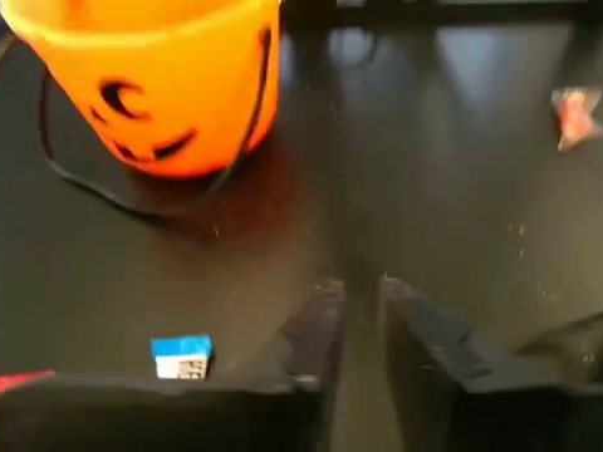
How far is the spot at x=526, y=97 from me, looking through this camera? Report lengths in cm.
Roughly 39.2 centimeters.
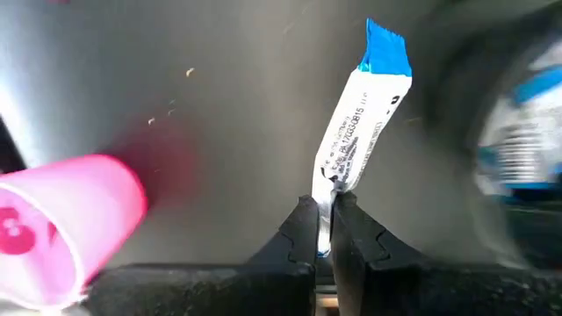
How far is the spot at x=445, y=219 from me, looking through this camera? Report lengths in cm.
Roughly 29.4 centimeters.
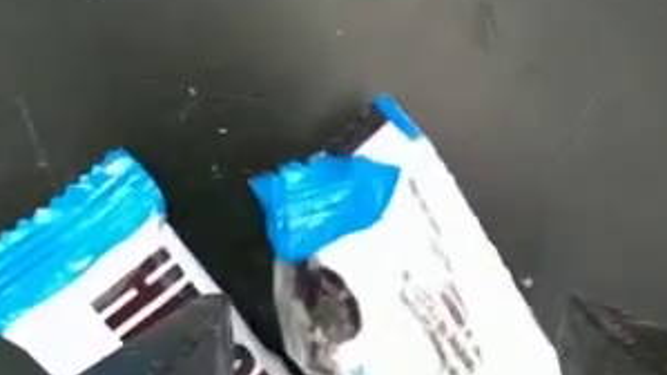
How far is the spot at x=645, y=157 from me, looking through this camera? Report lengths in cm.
Roughly 12.9 centimeters.
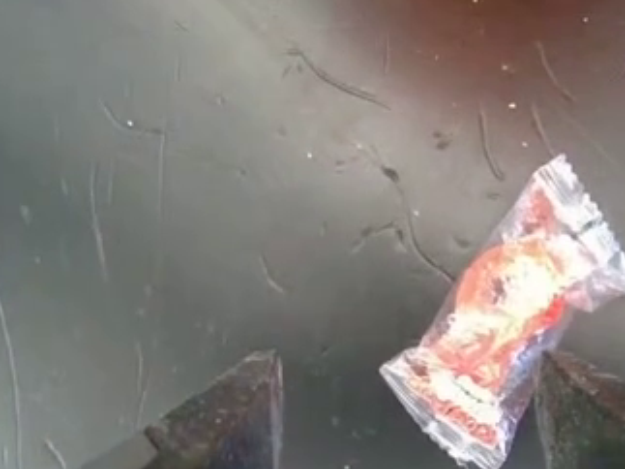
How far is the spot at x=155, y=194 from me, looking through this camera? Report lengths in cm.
Roughly 18.1 centimeters.
